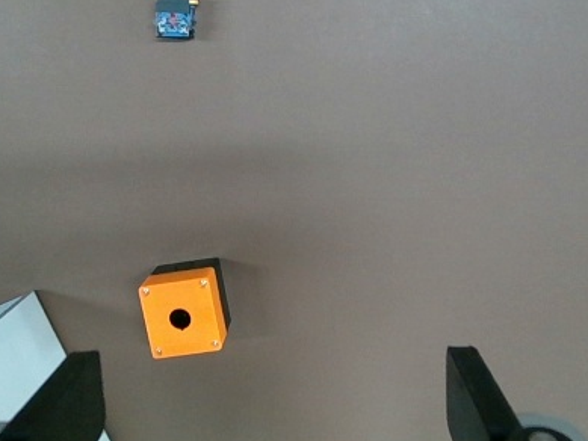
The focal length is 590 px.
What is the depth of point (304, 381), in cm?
65.6
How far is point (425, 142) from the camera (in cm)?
61.4
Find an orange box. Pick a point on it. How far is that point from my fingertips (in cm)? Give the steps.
Where the fingertips would meet: at (274, 358), depth ≈ 16.4 cm
Orange box: at (183, 295), depth ≈ 57.9 cm
Ahead = object depth - fingertip depth = 57.9 - 16.4 = 41.5 cm
Right of the fingertips ≈ -11.8 cm
Down from the fingertips ≈ 8.9 cm
Straight-line distance = √(ahead² + right² + down²) = √(41.5² + (-11.8)² + 8.9²) = 44.1 cm
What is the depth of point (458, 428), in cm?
13.8
